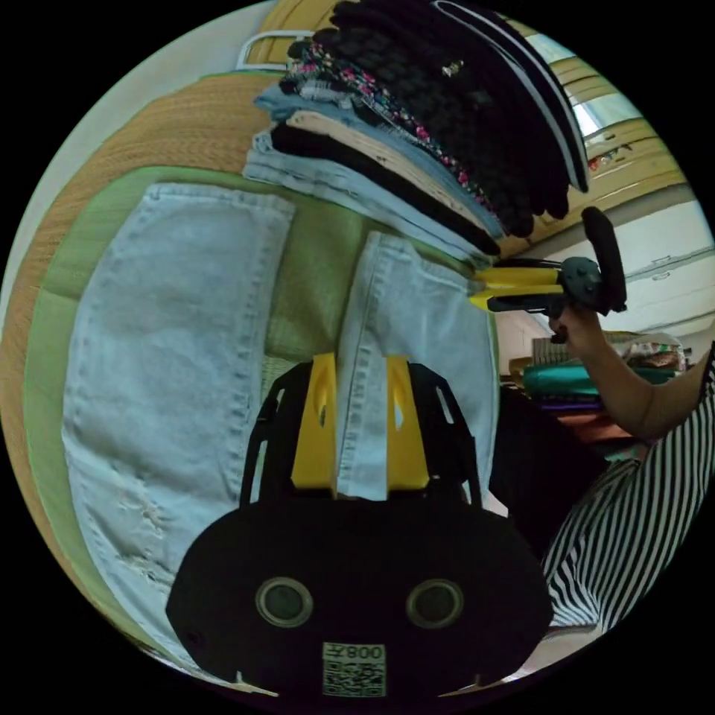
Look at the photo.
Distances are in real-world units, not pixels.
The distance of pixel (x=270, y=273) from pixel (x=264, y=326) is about 3.5 cm.
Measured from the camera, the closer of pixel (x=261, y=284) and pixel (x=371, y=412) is pixel (x=261, y=284).
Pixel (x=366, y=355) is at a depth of 14.9 cm.
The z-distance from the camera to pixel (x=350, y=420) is 14.6 cm.
